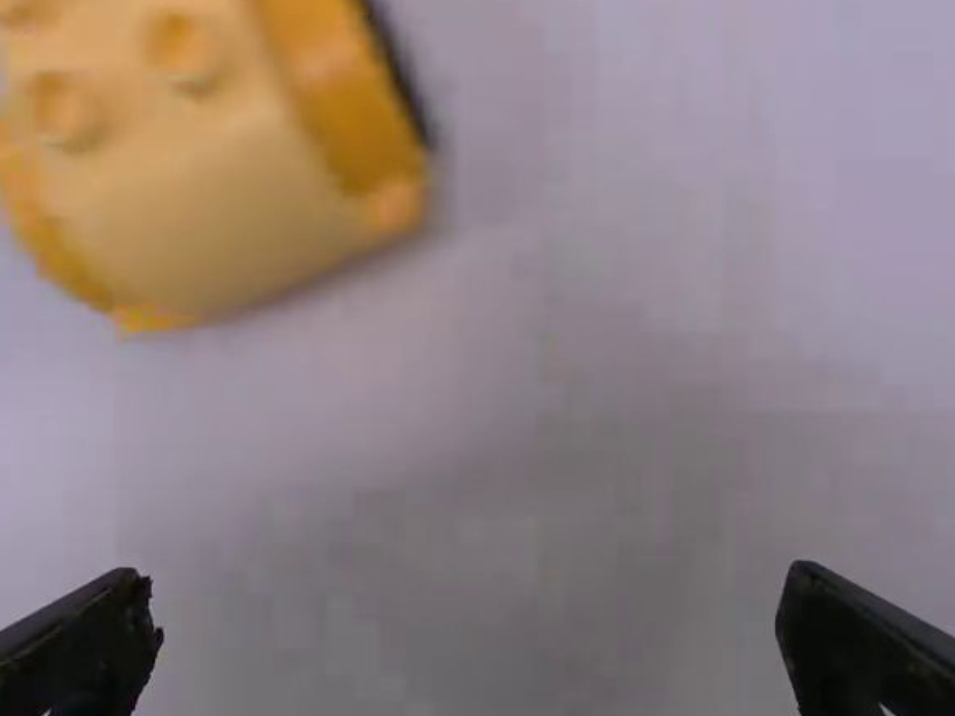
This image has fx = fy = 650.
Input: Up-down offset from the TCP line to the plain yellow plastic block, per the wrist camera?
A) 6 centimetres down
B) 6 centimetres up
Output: B
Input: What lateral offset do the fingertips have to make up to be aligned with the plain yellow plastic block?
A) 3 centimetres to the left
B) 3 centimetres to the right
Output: A
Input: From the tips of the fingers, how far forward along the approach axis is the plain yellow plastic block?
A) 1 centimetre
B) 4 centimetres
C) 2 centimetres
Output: A
